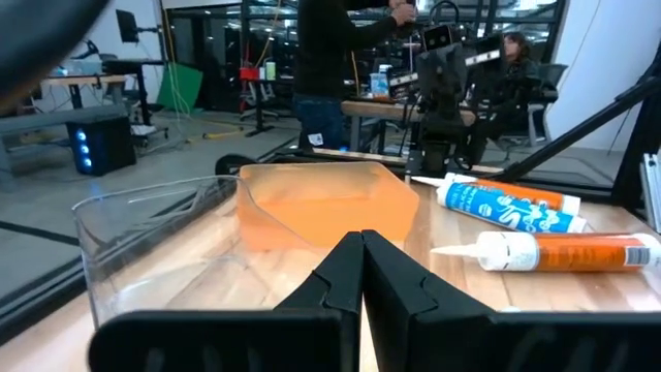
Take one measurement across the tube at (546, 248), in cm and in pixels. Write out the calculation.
Actual size ≈ 4.8 cm
Endpoints: (546, 234), (546, 271)
Size in pixels = 271 − 234 = 37 px
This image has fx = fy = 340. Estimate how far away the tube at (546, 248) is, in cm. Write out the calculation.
Depth = focal length × actual size ÷ size in pixels = 340 × 4.8 ÷ 37 = 44.1 cm
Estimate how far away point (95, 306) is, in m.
0.325
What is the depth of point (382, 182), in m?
0.563
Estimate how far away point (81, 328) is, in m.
0.314
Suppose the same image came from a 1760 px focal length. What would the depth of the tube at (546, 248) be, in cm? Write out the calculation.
Depth = focal length × actual size ÷ size in pixels = 1760 × 4.8 ÷ 37 = 228.3 cm
